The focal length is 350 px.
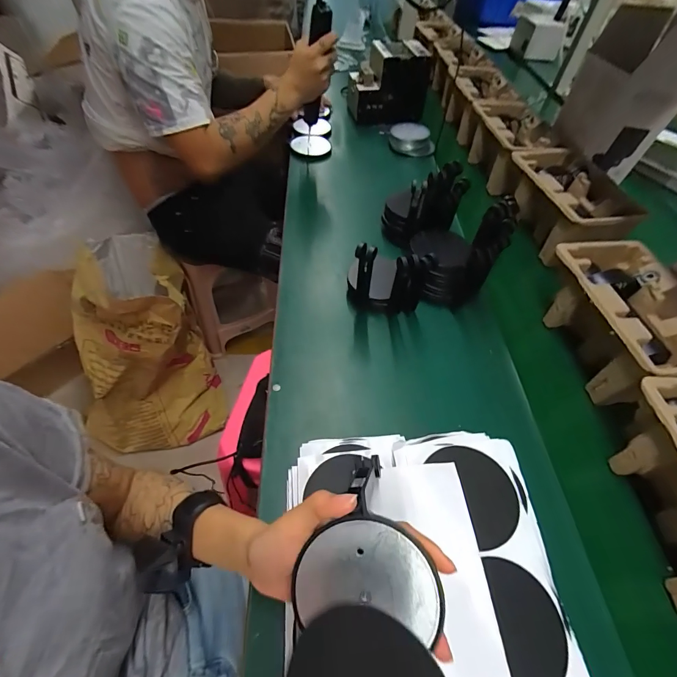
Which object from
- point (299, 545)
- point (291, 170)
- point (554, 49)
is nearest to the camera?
point (299, 545)

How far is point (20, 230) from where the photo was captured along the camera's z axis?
1048 mm

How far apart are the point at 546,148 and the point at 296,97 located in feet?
1.69

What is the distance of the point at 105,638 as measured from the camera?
0.26 metres

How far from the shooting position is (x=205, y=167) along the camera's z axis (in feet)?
2.54

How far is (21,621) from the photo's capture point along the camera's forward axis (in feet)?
0.66

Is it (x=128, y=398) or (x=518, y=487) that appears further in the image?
(x=128, y=398)

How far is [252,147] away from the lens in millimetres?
730

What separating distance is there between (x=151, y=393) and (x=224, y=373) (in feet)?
0.96

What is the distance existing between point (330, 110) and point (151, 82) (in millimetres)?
509

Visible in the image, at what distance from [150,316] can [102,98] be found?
0.47m

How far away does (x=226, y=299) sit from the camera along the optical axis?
149.0 cm

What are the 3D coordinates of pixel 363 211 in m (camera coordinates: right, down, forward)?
(0.058, -0.294, 0.829)

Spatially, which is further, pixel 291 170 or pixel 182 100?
pixel 291 170

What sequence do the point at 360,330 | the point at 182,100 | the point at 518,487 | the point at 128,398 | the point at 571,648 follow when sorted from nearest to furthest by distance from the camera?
the point at 571,648 → the point at 518,487 → the point at 360,330 → the point at 182,100 → the point at 128,398

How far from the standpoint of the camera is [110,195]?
1082 mm

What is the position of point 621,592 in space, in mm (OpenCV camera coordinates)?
(324, 292, 403)

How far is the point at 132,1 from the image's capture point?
22.96 inches

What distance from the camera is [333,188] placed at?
824 millimetres

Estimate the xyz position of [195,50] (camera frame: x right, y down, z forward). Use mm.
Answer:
(-300, -600, 749)

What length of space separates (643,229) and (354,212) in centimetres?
81.1

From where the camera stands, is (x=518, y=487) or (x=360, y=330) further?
(x=360, y=330)

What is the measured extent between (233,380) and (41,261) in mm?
680
